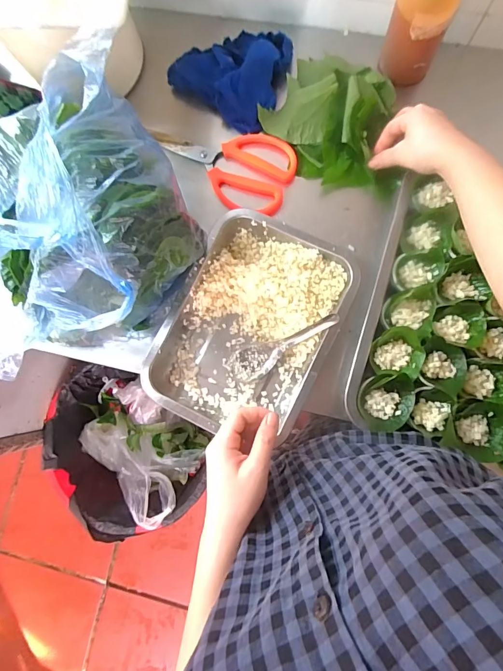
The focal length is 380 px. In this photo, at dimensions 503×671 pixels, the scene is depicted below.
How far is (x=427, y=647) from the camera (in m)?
0.168

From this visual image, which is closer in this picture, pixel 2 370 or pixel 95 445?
pixel 2 370

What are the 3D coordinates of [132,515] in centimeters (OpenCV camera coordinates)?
(-26.5, 40.0, 84.0)

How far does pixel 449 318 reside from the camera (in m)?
0.436

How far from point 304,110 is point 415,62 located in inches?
5.65

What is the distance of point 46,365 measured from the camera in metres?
0.842

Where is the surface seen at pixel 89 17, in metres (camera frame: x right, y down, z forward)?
(-0.141, -0.278, 0.330)

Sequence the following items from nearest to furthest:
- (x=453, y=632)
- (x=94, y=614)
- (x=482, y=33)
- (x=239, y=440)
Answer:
(x=453, y=632), (x=239, y=440), (x=482, y=33), (x=94, y=614)

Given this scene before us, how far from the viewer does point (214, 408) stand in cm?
47.5

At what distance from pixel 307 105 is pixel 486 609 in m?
0.531

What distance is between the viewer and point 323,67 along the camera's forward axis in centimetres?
50.4

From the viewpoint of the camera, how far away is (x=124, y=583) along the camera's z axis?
1218 mm

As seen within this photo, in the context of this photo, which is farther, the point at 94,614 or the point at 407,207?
the point at 94,614

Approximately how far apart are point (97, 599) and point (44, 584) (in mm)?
182

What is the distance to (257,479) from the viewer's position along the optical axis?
0.334 meters

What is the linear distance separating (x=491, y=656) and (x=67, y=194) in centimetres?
40.3

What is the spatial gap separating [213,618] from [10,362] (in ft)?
1.076

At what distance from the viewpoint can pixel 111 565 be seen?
4.030 ft

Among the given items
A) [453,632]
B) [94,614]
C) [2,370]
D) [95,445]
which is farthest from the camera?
[94,614]

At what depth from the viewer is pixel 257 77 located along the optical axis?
0.482m

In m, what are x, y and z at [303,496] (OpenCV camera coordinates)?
(0.046, 0.143, 0.336)

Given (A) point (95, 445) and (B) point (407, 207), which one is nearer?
(B) point (407, 207)

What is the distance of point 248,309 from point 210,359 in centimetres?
8.3
